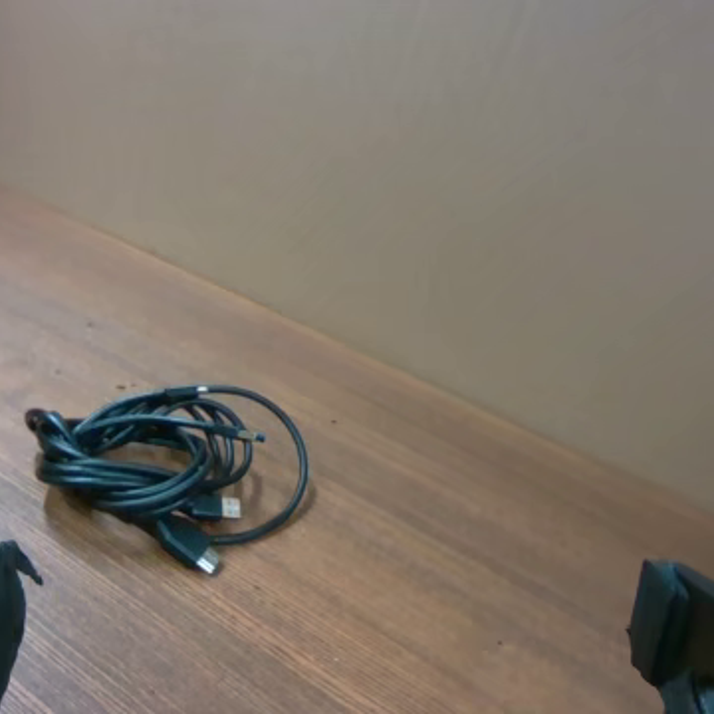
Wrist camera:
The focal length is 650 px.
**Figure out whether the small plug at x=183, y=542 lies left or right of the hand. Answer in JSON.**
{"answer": "left"}

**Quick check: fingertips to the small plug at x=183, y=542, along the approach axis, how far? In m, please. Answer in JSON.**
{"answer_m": 0.201}

